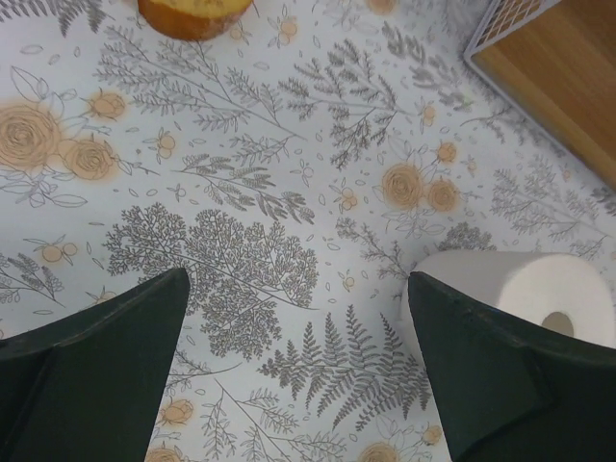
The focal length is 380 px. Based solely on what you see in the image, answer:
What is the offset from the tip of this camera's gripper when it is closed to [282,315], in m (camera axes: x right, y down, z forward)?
(-0.012, 0.044, 0.142)

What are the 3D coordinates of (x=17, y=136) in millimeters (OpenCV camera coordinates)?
(-182, -63, 240)

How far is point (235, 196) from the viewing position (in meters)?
0.28

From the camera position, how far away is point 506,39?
33.7cm

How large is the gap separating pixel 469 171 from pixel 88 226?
0.31 m

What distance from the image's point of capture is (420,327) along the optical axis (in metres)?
0.14

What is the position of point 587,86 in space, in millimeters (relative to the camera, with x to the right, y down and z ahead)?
(282, -146, 367)

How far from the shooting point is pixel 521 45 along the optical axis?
0.34 meters

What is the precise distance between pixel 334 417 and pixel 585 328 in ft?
0.63

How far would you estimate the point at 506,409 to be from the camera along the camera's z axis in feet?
0.26

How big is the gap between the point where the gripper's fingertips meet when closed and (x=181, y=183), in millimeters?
156

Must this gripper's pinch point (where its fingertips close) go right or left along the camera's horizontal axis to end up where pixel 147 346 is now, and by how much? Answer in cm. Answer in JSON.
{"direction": "left", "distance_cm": 4.5}

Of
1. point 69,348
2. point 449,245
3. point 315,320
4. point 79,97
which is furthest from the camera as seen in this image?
point 449,245

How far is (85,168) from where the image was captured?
0.25 m

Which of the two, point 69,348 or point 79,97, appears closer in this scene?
point 69,348

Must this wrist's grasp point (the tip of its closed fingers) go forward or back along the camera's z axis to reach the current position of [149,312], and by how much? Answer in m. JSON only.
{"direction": "back", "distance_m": 0.035}

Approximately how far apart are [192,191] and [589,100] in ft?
1.27

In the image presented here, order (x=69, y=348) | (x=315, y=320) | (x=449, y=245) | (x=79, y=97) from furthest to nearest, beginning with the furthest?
(x=449, y=245), (x=315, y=320), (x=79, y=97), (x=69, y=348)

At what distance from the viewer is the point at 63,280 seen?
24.8 cm

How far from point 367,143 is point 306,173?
59mm

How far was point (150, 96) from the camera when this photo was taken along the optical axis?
0.865 feet

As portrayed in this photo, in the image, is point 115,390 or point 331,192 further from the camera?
point 331,192

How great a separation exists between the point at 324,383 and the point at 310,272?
90mm

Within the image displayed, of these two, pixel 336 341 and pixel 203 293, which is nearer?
pixel 203 293

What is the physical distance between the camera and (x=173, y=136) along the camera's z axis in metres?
0.27

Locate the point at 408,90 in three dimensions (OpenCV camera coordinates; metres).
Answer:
(0.093, -0.123, 0.323)

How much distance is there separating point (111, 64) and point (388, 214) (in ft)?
0.77
